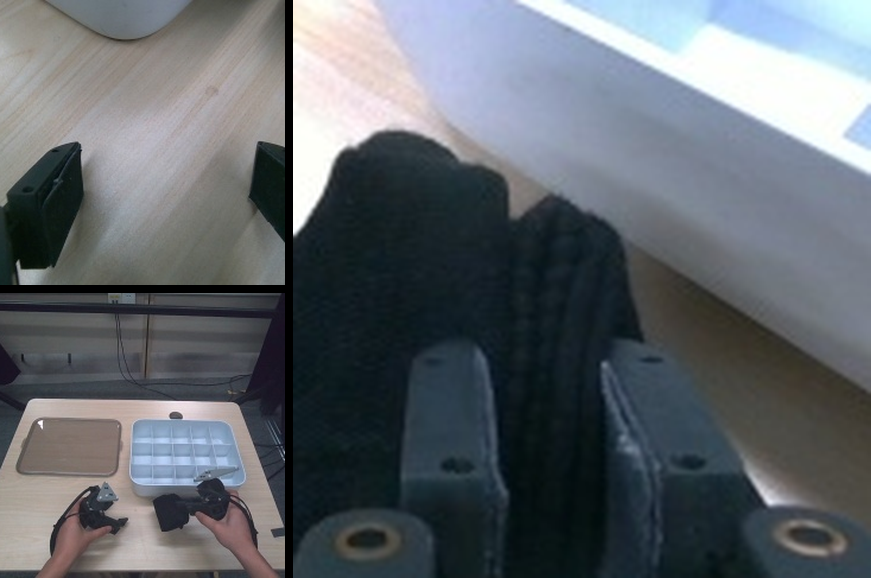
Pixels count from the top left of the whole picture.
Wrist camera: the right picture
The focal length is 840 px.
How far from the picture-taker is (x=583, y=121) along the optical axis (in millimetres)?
153

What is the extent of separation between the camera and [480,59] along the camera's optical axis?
0.16 metres

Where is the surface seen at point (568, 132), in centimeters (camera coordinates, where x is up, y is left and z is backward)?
(2.9, 0.3, -16.3)

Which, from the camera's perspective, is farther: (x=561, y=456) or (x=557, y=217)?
(x=557, y=217)

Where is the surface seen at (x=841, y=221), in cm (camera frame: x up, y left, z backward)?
(0.9, -3.5, -12.1)

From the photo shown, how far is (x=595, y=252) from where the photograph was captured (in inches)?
4.75

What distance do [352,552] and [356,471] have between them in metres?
0.03

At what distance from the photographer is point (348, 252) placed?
0.378ft

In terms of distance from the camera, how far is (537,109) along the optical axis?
16.2 cm

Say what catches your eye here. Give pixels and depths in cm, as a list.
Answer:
- bunched black cloth (329, 345): 10.8 cm

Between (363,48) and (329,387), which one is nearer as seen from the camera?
(329,387)

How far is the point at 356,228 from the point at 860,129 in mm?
82

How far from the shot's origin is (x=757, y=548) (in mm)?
68

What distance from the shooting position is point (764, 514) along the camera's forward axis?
0.242 ft

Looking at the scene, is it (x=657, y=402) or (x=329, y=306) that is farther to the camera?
(x=329, y=306)

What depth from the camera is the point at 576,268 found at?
0.12 m

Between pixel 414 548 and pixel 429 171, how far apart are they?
0.221 ft
